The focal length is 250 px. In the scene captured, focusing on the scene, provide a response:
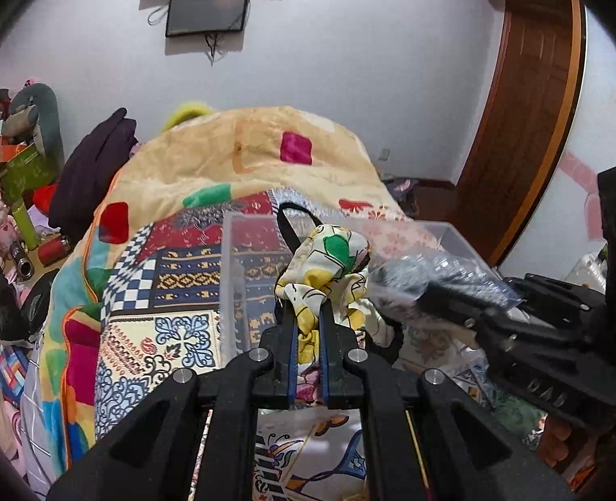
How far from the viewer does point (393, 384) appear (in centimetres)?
6.3

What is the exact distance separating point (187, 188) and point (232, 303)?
0.418 m

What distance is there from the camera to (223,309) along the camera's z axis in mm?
128

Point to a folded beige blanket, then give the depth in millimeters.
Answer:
[250, 153], 542 millimeters

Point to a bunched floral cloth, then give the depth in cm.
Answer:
[330, 261], 11.9 cm

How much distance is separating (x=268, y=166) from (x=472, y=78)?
1.991m

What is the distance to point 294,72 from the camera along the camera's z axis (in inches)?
43.49

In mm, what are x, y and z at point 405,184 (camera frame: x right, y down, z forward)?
(574, -385, 1344)

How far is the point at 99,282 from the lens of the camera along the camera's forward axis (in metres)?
0.320

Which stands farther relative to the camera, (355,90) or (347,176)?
(355,90)

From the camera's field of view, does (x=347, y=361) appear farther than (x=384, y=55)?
No

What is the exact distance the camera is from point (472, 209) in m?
1.807

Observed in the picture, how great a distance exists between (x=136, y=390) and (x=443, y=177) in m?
2.436

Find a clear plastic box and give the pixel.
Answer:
(238, 242)

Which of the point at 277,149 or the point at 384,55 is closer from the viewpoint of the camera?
the point at 277,149

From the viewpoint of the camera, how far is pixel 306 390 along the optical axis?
9.5 centimetres

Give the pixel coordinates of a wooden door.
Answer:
(524, 117)

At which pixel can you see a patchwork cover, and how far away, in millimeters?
(176,290), 219 millimeters

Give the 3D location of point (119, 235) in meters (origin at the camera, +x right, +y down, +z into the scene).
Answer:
(-0.382, -0.028, 0.395)

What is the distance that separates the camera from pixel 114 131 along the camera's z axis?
20.30 inches

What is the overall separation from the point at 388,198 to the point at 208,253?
19.66 inches

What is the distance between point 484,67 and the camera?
1226 mm
